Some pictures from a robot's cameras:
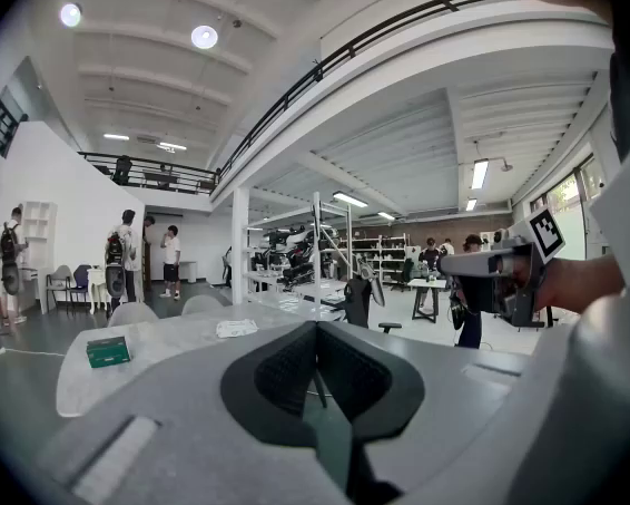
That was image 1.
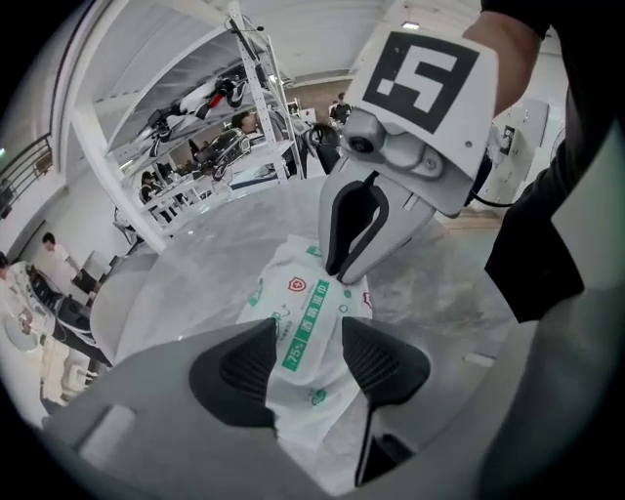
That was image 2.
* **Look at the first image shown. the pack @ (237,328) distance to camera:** 0.77 m
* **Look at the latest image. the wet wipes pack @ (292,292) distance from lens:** 0.14 m
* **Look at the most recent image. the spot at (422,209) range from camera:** 0.10 m
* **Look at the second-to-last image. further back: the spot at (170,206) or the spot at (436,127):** the spot at (170,206)
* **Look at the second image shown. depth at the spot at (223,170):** 0.87 m
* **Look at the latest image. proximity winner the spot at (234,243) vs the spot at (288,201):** the spot at (234,243)
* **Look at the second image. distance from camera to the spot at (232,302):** 0.19 m
